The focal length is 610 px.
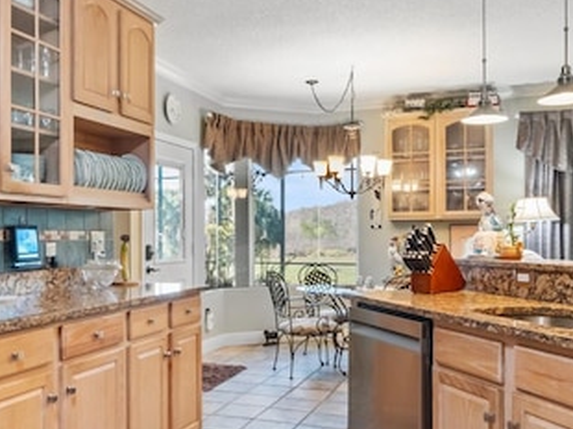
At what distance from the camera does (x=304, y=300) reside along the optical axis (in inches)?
246

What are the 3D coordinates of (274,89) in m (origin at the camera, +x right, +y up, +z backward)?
(-0.13, 1.24, -6.06)

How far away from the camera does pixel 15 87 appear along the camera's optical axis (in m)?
2.53

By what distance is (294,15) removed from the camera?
13.4 ft

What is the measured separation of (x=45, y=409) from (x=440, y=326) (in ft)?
4.93

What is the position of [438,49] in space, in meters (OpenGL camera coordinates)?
(1.19, 1.30, -4.91)

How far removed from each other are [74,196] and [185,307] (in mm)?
827

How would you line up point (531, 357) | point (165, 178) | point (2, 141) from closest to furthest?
point (531, 357), point (2, 141), point (165, 178)

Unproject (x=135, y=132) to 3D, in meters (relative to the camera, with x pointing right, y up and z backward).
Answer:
(-0.84, 0.45, -3.31)

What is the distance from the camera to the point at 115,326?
257cm

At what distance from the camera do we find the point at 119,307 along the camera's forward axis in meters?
2.57

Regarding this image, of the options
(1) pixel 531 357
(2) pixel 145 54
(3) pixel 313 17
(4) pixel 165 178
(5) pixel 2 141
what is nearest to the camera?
(1) pixel 531 357

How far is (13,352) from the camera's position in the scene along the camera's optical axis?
1.99 metres

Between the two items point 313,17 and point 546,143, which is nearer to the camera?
point 313,17

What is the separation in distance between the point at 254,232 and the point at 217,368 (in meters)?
1.81

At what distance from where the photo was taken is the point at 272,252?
22.1 ft

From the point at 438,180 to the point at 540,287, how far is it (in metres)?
3.63

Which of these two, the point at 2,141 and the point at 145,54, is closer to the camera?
the point at 2,141

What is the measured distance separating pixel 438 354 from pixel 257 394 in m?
2.40

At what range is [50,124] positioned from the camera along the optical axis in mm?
2696

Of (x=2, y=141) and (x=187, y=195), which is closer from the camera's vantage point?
(x=2, y=141)

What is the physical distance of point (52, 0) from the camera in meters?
2.69

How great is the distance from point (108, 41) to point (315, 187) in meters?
4.08
